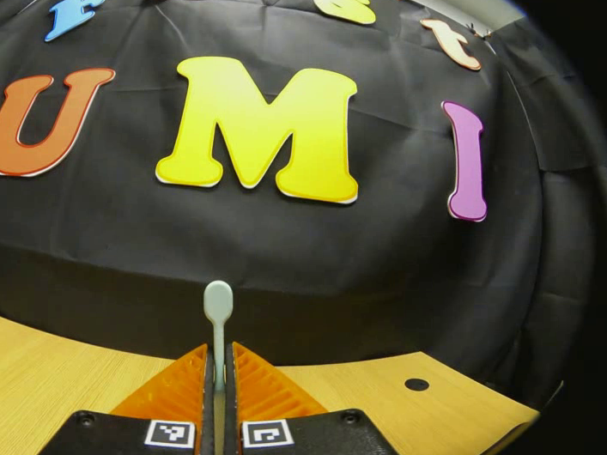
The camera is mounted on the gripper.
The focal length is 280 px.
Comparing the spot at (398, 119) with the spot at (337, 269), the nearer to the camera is the spot at (337, 269).
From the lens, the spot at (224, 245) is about 37 centimeters away.
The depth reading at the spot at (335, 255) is 42 centimeters.
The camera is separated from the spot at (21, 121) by 27 centimeters.
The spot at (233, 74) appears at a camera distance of 41 centimeters.
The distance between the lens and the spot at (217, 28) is 41 centimeters.
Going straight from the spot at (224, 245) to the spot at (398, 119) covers 44 centimeters.
